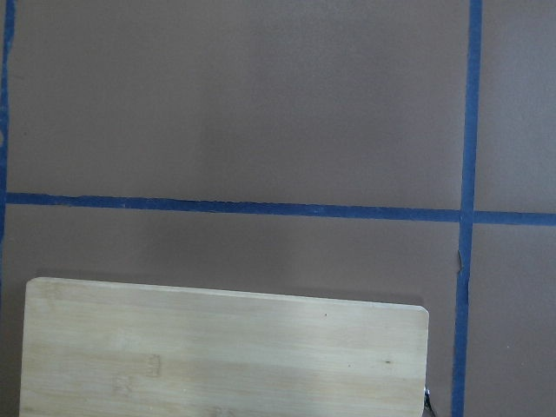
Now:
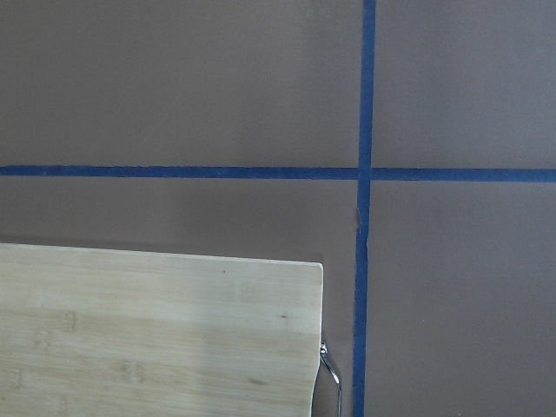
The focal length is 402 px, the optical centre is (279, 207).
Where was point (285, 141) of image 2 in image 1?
[386, 180]
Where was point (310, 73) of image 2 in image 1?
[413, 113]
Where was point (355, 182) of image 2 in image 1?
[457, 224]
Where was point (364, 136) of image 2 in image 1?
[467, 179]
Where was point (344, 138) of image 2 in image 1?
[447, 180]
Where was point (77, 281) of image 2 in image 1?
[164, 322]
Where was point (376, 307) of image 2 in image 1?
[476, 350]
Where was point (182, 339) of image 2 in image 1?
[278, 384]
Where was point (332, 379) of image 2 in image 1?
out of view
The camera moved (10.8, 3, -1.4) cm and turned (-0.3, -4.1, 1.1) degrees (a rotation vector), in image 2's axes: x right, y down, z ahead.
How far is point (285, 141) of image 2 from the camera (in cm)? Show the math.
Match in image 1: (386, 180)
Lens distortion: small
Without the rotation = (386, 180) rotated by (0.3, 4.1, -1.1) degrees = (417, 175)
Disparity in x = 417 - 285 = 132 px
Pixels from centre = 417 - 279 = 138 px
Depth = (focal length * move right - pixels from centre * move ahead) / disparity = (402 * 10.8 - 138 * (-1.4)) / 132 = (4341.6 - (-193.2)) / 132 = 4534.8 / 132 = 34.4 cm
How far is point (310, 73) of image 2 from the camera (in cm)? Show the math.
Match in image 1: (413, 113)
Lens distortion: small
Without the rotation = (413, 113) rotated by (0.3, 4.1, -1.1) degrees = (444, 105)
Disparity in x = 444 - 310 = 134 px
Pixels from centre = 444 - 279 = 165 px
Depth = (focal length * move right - pixels from centre * move ahead) / disparity = (402 * 10.8 - 165 * (-1.4)) / 134 = (4341.6 - (-231)) / 134 = 4572.6 / 134 = 34.1 cm
